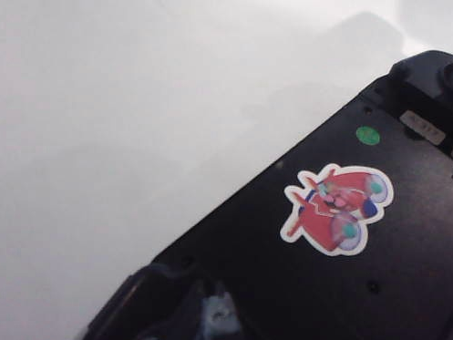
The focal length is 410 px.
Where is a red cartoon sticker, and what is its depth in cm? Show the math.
Location: (340, 200)
Opposite edges: (293, 206), (383, 214)
Apparent size = sqrt((383 - 293)**2 + (214 - 206)**2) = 90 px
True size ~ 3.4 cm
Distance from the camera = focal length * true size / apparent size = 410 * 3.4 / 90 = 15.5 cm
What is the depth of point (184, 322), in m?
0.082
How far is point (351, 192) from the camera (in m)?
0.154
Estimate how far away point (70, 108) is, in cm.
17.4
